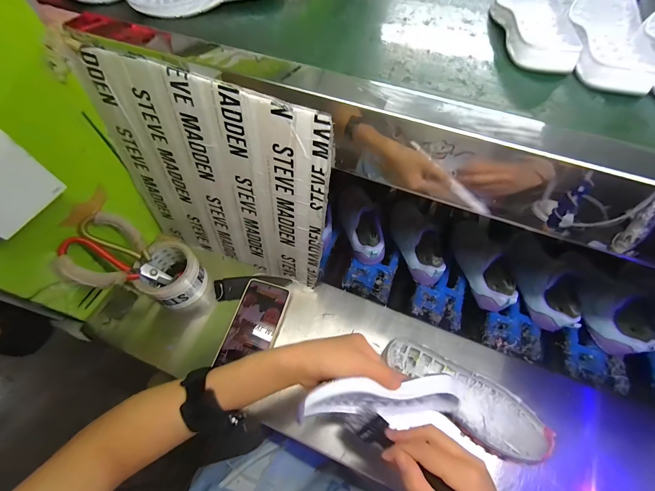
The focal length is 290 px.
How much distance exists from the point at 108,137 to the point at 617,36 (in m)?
0.672

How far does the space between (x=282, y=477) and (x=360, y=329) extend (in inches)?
10.94

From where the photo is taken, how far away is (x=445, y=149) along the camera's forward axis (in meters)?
0.696

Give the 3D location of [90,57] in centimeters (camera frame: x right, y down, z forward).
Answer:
(-28.2, -22.3, 34.3)

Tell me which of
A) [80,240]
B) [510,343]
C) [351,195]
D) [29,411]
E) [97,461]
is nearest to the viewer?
[97,461]

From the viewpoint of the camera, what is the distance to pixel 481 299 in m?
0.560

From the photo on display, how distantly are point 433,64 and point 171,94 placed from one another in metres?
0.296

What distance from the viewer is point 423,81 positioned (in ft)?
0.986

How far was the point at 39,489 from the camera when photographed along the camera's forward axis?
23.4 cm

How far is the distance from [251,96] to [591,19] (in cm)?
42.0

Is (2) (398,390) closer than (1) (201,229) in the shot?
Yes

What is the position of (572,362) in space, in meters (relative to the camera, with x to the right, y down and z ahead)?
(0.438, 0.211, 0.519)

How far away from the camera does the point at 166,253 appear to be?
0.518 metres

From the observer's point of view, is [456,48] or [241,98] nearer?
[241,98]

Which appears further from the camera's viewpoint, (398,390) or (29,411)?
(29,411)

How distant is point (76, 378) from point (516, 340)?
1537 mm

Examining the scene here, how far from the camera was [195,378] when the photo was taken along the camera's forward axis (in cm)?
30.0

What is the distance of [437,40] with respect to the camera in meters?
0.345

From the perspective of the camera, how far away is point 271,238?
18.43 inches

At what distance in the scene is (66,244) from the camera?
1.340ft

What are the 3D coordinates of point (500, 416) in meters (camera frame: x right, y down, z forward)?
(0.256, 0.253, 0.428)

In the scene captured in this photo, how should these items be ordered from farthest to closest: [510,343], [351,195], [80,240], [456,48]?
[351,195]
[510,343]
[80,240]
[456,48]

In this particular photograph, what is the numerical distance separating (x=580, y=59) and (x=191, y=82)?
1.355ft
